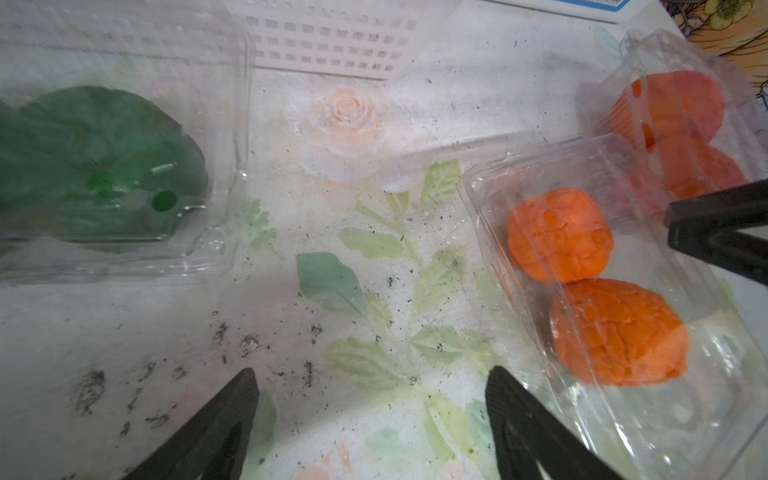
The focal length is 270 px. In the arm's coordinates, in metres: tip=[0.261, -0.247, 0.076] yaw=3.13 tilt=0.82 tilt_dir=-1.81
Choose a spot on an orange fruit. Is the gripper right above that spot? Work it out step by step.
Orange fruit: at (633, 334)
Going straight down, the gripper lands at: (349, 363)
Error right in the image ≈ 0.150 m
Error up in the image ≈ 0.015 m
Image right, in the arm's axes = (cos(yaw), sin(yaw)) = (cos(3.13), sin(3.13)) = (-1.000, 0.012)
Image up, in the arm's axes = (-sin(yaw), cos(yaw)) = (-0.012, -1.000)
Move = error right × image right + error up × image up = 0.150 × (-1.000, 0.012) + 0.015 × (-0.012, -1.000) = (-0.150, -0.013) m
New position = tip + move = (0.261, -0.247) + (-0.150, -0.013) = (0.111, -0.260) m
Distance to move = √((-0.150)² + (-0.013)²) = 0.151 m
Lined up (within 0.02 m)? 0.151 ≥ 0.02, so no
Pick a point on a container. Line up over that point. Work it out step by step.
Container: at (673, 429)
Going straight down, the gripper lands at: (349, 363)
Error right in the image ≈ 0.240 m
Error up in the image ≈ -0.047 m
Image right, in the arm's axes = (cos(yaw), sin(yaw)) = (cos(3.13), sin(3.13)) = (-1.000, 0.012)
Image up, in the arm's axes = (-sin(yaw), cos(yaw)) = (-0.012, -1.000)
Move = error right × image right + error up × image up = 0.240 × (-1.000, 0.012) + (-0.047) × (-0.012, -1.000) = (-0.239, 0.050) m
New position = tip + move = (0.261, -0.247) + (-0.239, 0.050) = (0.022, -0.197) m
Distance to move = √((-0.239)² + 0.050²) = 0.244 m
Lined up to begin with (within 0.02 m)? 0.244 ≥ 0.02, so no
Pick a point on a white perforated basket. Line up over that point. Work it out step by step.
White perforated basket: at (342, 37)
Going straight down, the gripper lands at: (349, 363)
Error right in the image ≈ -0.015 m
Error up in the image ≈ 0.183 m
Image right, in the arm's axes = (cos(yaw), sin(yaw)) = (cos(3.13), sin(3.13)) = (-1.000, 0.012)
Image up, in the arm's axes = (-sin(yaw), cos(yaw)) = (-0.012, -1.000)
Move = error right × image right + error up × image up = -0.015 × (-1.000, 0.012) + 0.183 × (-0.012, -1.000) = (0.013, -0.183) m
New position = tip + move = (0.261, -0.247) + (0.013, -0.183) = (0.274, -0.430) m
Distance to move = √(0.013² + (-0.183)²) = 0.183 m
Lined up to begin with (within 0.02 m)? 0.183 ≥ 0.02, so no
